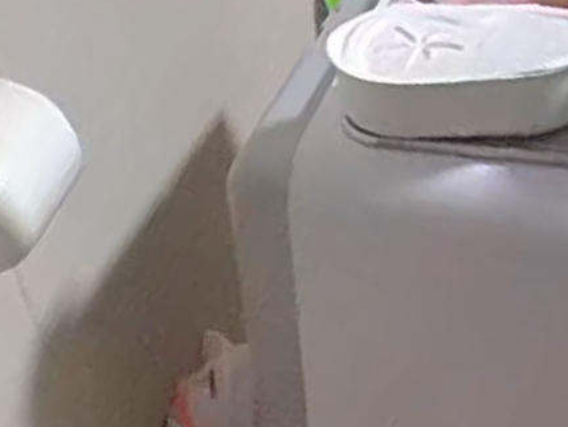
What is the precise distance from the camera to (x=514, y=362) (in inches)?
21.36

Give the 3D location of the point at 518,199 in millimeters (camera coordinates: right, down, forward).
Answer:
(117, -6, 466)

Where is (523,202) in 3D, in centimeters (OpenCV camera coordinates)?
(12.0, -0.5, 46.5)

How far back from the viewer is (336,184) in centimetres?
48.9

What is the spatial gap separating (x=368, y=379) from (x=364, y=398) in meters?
0.016

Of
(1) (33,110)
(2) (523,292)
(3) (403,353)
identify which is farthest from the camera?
(3) (403,353)

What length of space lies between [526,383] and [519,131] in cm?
16.6

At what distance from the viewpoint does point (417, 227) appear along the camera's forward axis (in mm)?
487

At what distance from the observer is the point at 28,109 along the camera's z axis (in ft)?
1.472

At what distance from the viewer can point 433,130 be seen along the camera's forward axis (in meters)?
0.473

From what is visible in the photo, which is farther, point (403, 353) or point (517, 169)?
point (403, 353)

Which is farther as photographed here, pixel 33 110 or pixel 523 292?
pixel 523 292

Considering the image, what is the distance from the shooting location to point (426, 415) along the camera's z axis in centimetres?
58.2

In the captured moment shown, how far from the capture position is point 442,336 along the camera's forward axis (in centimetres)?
54.2

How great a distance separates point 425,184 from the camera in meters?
0.477

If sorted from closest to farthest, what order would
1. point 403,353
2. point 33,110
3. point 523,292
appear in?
1. point 33,110
2. point 523,292
3. point 403,353

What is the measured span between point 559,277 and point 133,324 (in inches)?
15.47

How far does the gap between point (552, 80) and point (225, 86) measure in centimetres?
65.9

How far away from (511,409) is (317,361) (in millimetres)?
123

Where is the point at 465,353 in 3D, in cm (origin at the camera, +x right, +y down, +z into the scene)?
(10.8, 8.3, 54.6)

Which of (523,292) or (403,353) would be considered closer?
(523,292)

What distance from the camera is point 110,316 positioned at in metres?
0.767

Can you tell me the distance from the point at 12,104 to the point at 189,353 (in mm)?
383
